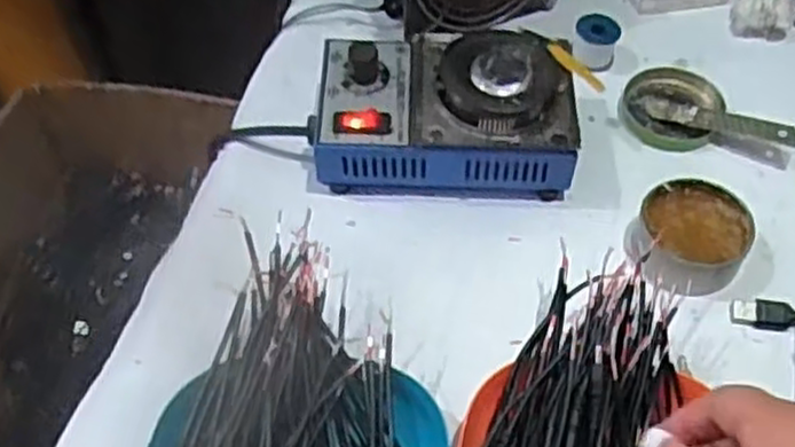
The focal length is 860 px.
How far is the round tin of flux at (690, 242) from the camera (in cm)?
48.9
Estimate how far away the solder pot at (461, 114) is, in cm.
51.1
